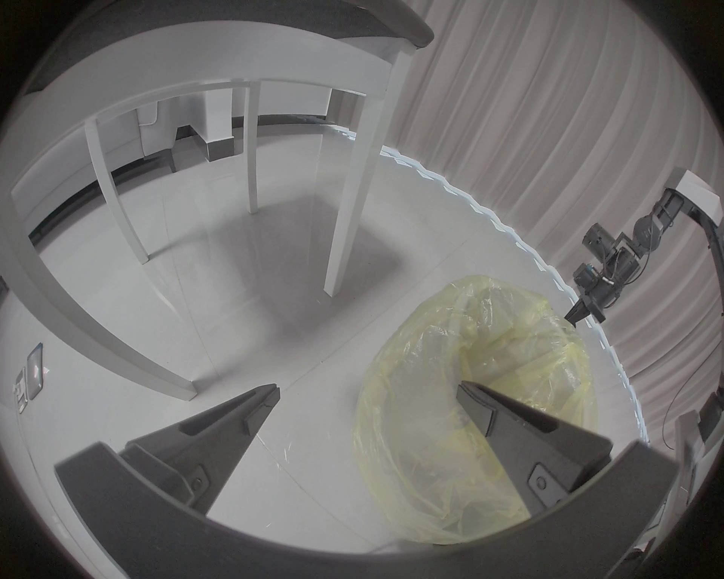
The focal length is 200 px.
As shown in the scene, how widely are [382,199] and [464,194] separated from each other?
77.4 cm

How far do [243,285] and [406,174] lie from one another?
115.5 cm

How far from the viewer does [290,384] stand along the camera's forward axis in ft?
0.964

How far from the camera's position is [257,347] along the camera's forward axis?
0.313m

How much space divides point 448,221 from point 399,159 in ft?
2.821

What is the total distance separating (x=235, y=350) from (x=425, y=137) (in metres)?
1.624

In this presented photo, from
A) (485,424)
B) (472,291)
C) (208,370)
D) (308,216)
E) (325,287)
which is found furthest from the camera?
(308,216)

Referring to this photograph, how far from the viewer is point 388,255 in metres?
0.554

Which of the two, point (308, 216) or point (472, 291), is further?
point (308, 216)

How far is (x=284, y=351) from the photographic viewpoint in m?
0.323

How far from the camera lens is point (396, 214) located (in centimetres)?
71.8

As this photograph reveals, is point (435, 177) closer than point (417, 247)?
No

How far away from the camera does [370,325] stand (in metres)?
0.403

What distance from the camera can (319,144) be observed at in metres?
1.098

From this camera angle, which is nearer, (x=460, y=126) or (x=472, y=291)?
(x=472, y=291)

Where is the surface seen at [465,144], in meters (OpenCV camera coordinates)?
(0.659, -0.939, 0.982)

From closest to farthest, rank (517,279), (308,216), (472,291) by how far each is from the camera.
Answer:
(472,291), (308,216), (517,279)

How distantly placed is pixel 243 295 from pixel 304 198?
0.428 metres

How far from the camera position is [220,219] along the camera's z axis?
469 millimetres

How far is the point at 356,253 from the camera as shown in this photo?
20.59 inches

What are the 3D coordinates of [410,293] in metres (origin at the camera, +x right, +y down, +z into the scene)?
(0.121, 0.008, 0.489)

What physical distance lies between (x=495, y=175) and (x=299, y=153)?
1.167m

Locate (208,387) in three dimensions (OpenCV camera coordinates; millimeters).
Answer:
(-255, 159, 246)
